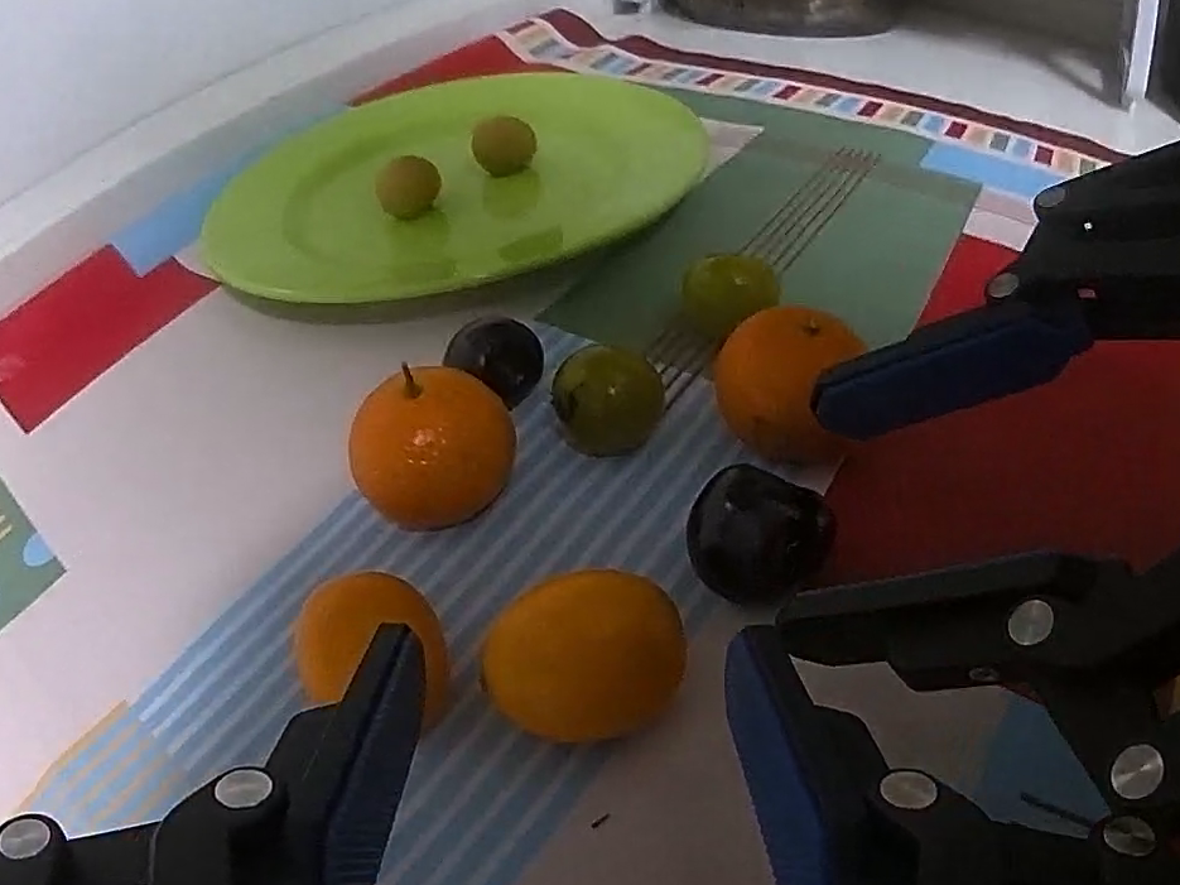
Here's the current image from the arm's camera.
**Question:** will need to grip the dark plum, how wide is it
(in cm) A rough figure will do.
**Answer:** 3 centimetres

